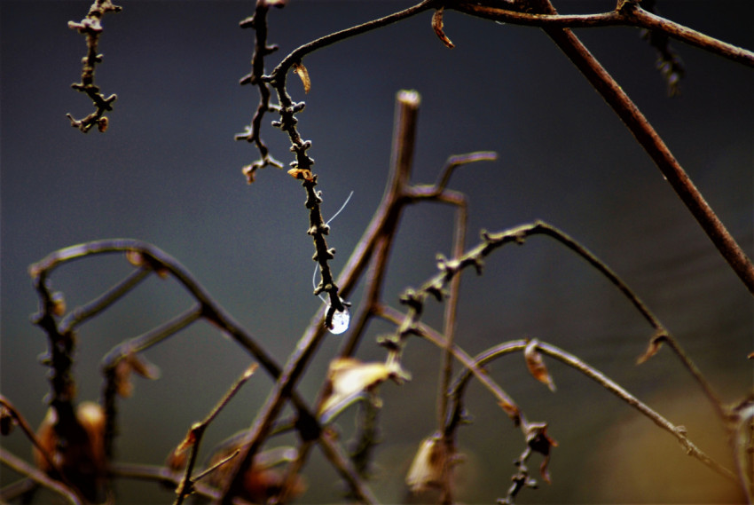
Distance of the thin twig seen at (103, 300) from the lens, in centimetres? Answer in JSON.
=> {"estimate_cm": 13.5}
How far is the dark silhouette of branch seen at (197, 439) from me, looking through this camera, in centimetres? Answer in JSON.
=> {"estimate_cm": 10.0}
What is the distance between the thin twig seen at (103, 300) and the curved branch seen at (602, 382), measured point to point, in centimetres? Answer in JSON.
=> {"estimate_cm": 9.6}
